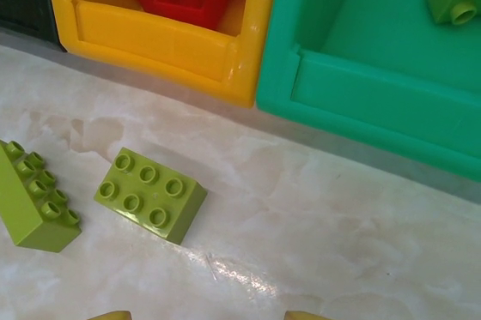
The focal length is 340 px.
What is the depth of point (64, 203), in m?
0.20
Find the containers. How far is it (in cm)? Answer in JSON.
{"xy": [378, 86], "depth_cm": 12.3}
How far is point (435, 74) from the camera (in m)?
0.16
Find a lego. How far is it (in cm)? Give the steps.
Location: (150, 196)
Edge pixels: (108, 171), (194, 217)
Size in pixels = sqrt((194 - 108)^2 + (217 - 171)^2) = 98 px
Real size: about 5.1 cm
Distance from the camera = focal length * real size / size in pixels = 340 * 5.1 / 98 = 17.7 cm
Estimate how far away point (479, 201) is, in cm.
14.5
